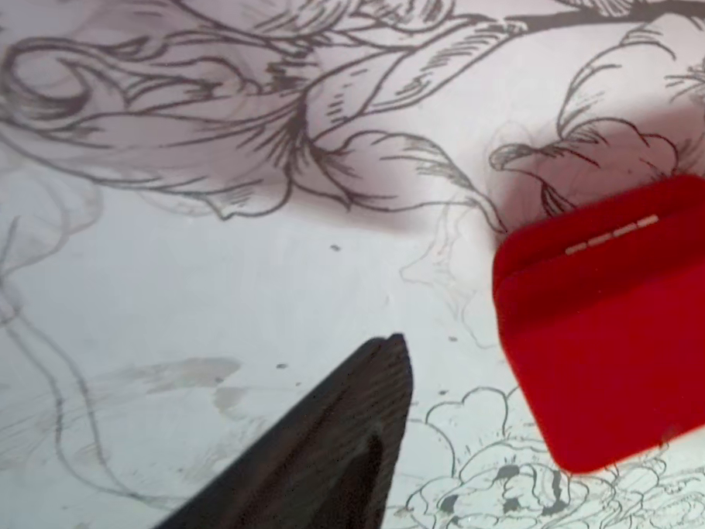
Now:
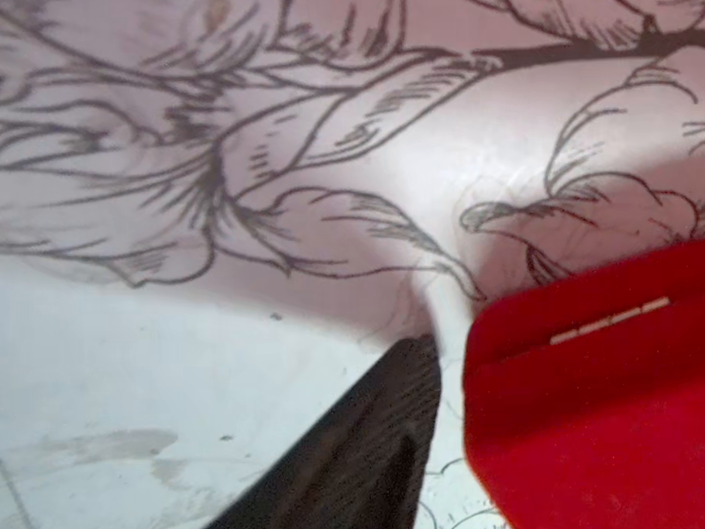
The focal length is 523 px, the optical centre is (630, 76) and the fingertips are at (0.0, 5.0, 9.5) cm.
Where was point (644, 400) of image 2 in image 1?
[641, 289]
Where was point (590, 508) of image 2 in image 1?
[599, 392]
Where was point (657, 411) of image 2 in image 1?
[651, 299]
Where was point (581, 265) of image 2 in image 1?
[584, 200]
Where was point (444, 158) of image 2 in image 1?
[479, 105]
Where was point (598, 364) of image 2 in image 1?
[602, 264]
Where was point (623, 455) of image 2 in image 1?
[625, 340]
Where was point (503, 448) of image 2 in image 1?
[528, 332]
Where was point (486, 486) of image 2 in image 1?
[513, 366]
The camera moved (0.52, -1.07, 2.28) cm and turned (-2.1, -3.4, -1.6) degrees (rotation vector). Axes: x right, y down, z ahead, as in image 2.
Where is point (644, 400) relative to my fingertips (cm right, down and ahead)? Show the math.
Match in image 1: (641, 289)
Lens distortion: small
With the camera's turn undone = (641, 289) rotated by (2.1, 3.4, 1.6) degrees = (666, 268)
Disparity in y = 268 - 400 = -132 px
Pixels from centre = 268 - 76 = 192 px
Depth = (focal length · move down - pixels from centre · move ahead) / disparity = (523 · (-1.07) - 192 · 2.28) / (-132) = (-559.61 - 437.76) / (-132) = -997.37 / (-132) = 7.6 cm
Right of the camera ≈ 0.2 cm
Down from the camera ≈ 4.4 cm
From the fingertips = (right, down, depth) - fingertips = (0.2, 4.4, 7.6) - (0.0, 5.0, 9.5) = (0.2, -0.6, -1.9) cm
If I closed now, would that point be between the fingertips? maybe
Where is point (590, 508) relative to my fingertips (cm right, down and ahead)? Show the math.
Match in image 1: (599, 392)
Lens distortion: small
With the camera's turn undone = (599, 392) rotated by (2.1, 3.4, 1.6) degrees = (622, 365)
Disparity in y = 365 - 508 = -143 px
Pixels from centre = 365 - 76 = 289 px
Depth = (focal length · move down - pixels from centre · move ahead) / disparity = (523 · (-1.07) - 289 · 2.28) / (-143) = (-559.61 - 658.92) / (-143) = -1218.53 / (-143) = 8.5 cm
Right of the camera ≈ -0.6 cm
Down from the camera ≈ 6.6 cm
From the fingertips = (right, down, depth) - fingertips = (-0.6, 6.6, 8.5) - (0.0, 5.0, 9.5) = (-0.6, 1.6, -1.0) cm
If I closed now, would that point be between the fingertips? yes
